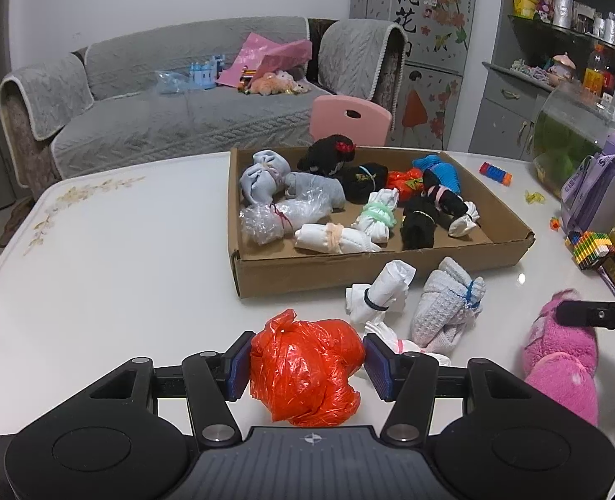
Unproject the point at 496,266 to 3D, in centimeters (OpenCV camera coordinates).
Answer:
(20.7, 1.5, 29.9)

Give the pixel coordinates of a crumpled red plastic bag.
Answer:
(307,367)

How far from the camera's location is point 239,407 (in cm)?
18.9

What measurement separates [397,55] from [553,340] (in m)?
1.175

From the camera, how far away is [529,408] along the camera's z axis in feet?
0.178

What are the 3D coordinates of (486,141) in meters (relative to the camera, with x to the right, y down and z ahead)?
(0.851, -0.534, 1.263)

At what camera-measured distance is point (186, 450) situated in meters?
0.049

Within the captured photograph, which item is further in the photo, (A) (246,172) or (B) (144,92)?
(B) (144,92)

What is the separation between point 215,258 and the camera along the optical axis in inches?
11.86

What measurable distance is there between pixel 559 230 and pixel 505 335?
0.310 metres

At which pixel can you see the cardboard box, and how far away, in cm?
(355, 265), 24.8 cm

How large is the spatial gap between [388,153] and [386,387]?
0.395 metres

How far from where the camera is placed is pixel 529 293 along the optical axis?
287mm

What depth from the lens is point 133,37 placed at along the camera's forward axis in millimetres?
1101

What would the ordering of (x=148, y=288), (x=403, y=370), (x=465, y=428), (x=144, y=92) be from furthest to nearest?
1. (x=144, y=92)
2. (x=148, y=288)
3. (x=403, y=370)
4. (x=465, y=428)

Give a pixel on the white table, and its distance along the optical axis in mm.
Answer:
[104,277], 269 mm

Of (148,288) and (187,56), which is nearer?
(148,288)

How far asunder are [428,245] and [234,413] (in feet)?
0.752

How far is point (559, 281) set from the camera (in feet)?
0.998

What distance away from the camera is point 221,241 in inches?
12.68
